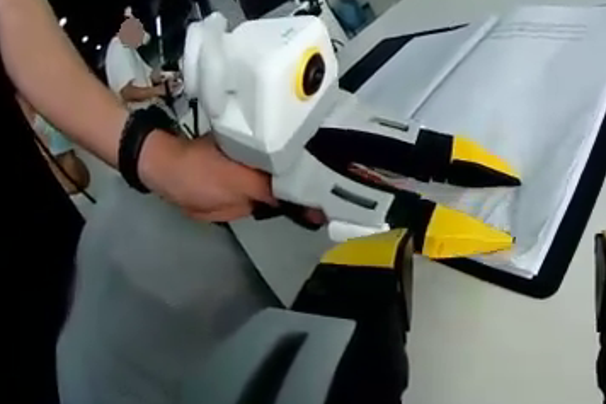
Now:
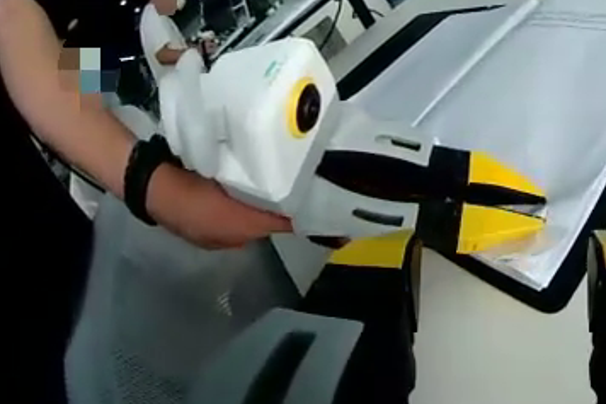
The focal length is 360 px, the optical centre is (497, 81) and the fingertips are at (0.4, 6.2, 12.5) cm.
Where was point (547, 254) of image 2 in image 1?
[533, 242]
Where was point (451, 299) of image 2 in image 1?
[443, 298]
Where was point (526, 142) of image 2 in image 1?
[500, 143]
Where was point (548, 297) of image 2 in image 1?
[539, 283]
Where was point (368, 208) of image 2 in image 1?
[346, 188]
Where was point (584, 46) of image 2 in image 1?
[546, 55]
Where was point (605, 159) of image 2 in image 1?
[575, 156]
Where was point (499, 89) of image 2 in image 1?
[469, 99]
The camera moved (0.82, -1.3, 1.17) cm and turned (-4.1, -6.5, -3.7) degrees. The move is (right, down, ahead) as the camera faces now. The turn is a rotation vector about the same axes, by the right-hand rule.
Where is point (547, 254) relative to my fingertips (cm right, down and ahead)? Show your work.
In image 1: (533, 242)
Lens distortion: too large to triangulate
Estimated depth ≈ 16.9 cm
Right of the camera ≈ 2.5 cm
Down from the camera ≈ 8.9 cm
Offset = (right, down, depth) - fingertips = (2.5, 8.9, 16.9) - (0.4, 6.2, 12.5) = (2.1, 2.7, 4.4) cm
Between the fingers? no
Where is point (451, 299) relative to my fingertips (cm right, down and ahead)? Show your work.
In image 1: (443, 298)
Lens distortion: significant, but it mostly cancels in the depth
Corrected for the turn = (443, 298) rotated by (4.1, 6.5, 3.7) degrees = (473, 260)
Disparity in y = 260 - 299 = -39 px
Pixels from centre = 260 - 81 = 179 px
Depth = (focal length · move down - pixels from centre · move ahead) / disparity = (360 · (-1.3) - 179 · 1.17) / (-39) = (-468 - 209.43) / (-39) = -677.43 / (-39) = 17.4 cm
Right of the camera ≈ -2.6 cm
Down from the camera ≈ 12.2 cm
Offset = (right, down, depth) - fingertips = (-2.6, 12.2, 17.4) - (0.4, 6.2, 12.5) = (-3.0, 6.0, 4.9) cm
Between the fingers? no
